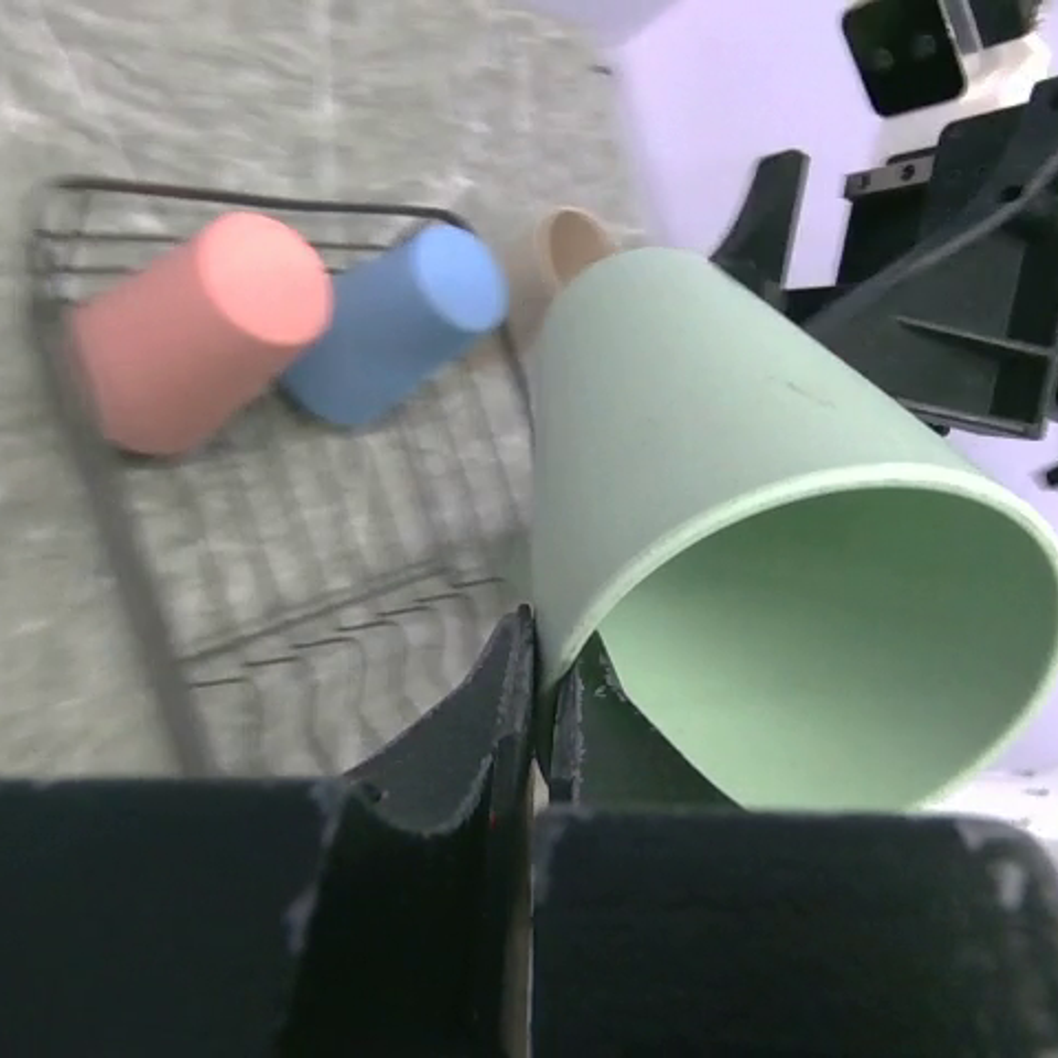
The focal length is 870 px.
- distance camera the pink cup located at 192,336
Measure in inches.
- The camera is 14.4 in from the pink cup located at 192,336.
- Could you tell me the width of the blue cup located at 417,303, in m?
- Probably around 0.071 m.
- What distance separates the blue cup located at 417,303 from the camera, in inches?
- It's roughly 17.4 in from the lens.
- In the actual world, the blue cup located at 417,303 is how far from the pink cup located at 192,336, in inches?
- Around 4.6 in.
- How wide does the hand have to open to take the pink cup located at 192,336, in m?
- That'd be about 0.073 m.
